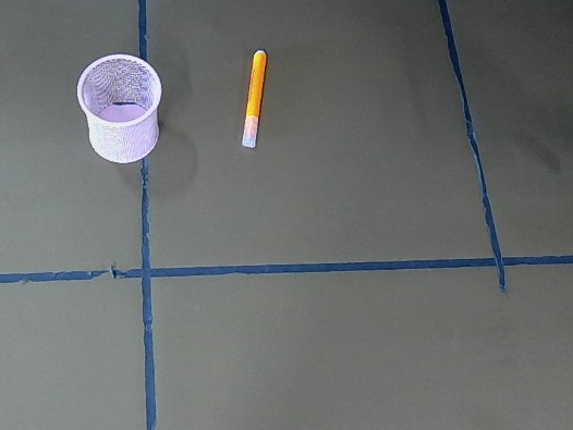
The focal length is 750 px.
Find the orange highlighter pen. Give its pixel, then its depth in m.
(258, 64), 0.945 m
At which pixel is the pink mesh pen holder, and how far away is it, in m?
(119, 94), 0.911 m
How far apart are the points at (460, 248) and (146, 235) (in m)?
0.361
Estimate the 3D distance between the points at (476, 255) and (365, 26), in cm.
32.8
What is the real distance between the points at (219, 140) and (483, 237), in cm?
32.8
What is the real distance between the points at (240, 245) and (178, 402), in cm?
18.5
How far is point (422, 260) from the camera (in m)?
0.852
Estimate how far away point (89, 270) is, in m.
0.834
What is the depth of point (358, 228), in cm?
87.2
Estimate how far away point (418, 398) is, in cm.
79.2
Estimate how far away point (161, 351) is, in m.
0.801
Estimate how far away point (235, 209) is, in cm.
87.5
